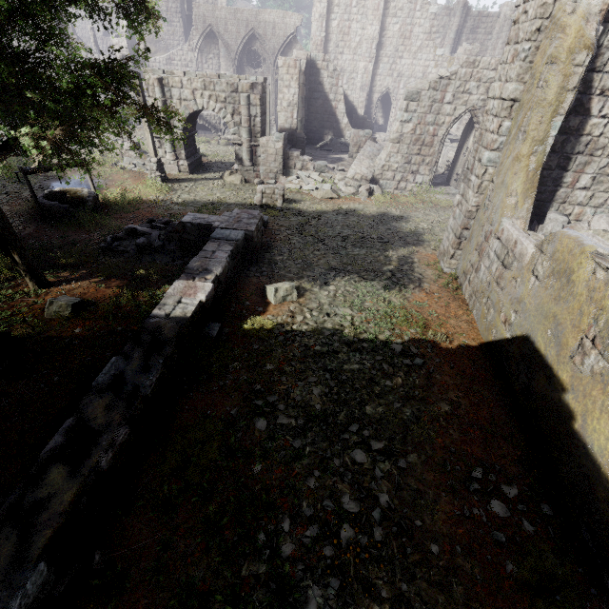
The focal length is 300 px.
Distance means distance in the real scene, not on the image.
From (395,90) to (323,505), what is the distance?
37.3 metres

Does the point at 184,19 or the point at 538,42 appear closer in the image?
the point at 538,42

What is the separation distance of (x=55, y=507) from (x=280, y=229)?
10.5m

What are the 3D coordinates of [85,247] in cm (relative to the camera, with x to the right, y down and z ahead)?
(-717, -185, 995)

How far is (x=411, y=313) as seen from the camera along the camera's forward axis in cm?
802

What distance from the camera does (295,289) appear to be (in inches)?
327

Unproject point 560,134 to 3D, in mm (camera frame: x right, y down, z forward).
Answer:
(6478, -4290, 7691)

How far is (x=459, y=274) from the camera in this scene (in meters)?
9.47

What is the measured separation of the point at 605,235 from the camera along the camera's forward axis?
23.8 ft

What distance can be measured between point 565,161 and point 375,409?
8.35 m

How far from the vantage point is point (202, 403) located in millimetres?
5410

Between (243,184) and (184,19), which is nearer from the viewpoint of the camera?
(243,184)

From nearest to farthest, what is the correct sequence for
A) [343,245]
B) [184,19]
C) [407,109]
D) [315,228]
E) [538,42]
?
[538,42] < [343,245] < [315,228] < [407,109] < [184,19]

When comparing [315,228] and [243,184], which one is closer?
[315,228]

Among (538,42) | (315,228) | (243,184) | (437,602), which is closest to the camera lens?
(437,602)

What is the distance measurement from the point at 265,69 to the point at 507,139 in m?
32.3

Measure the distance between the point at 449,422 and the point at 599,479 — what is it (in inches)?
75.6

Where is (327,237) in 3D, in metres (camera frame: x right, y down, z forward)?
(0.91, -2.61, 11.85)

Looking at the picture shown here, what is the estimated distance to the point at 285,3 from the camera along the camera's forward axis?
55281 millimetres

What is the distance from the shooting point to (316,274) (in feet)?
31.1

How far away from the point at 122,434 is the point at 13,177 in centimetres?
1759

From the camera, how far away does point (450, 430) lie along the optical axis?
17.3ft

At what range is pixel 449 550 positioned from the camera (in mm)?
3830
